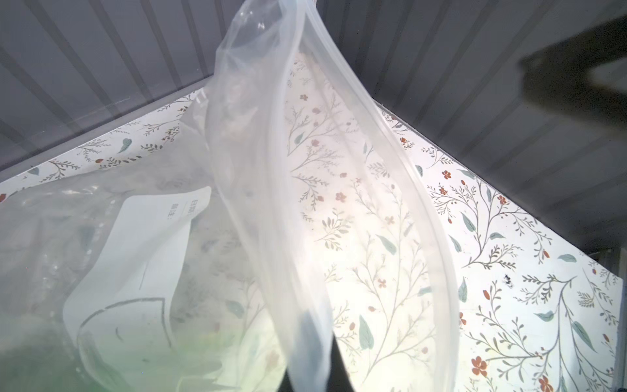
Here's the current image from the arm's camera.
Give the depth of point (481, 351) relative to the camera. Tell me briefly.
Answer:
The camera sees point (481, 351) at a depth of 26.1 cm.
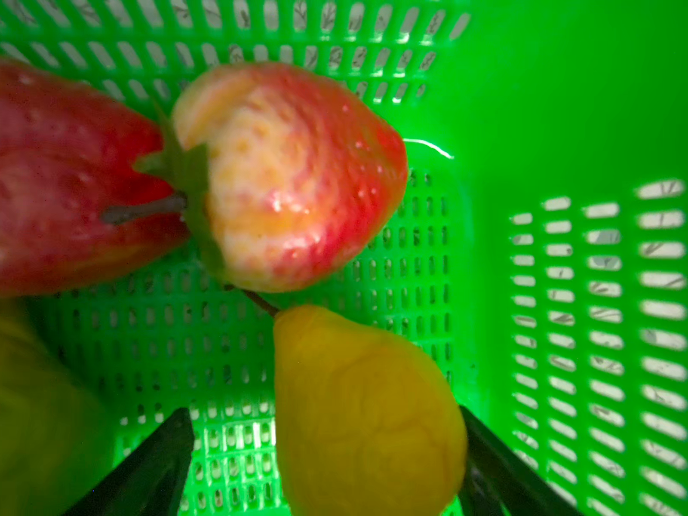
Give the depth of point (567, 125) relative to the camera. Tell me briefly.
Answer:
The camera sees point (567, 125) at a depth of 10.4 cm.
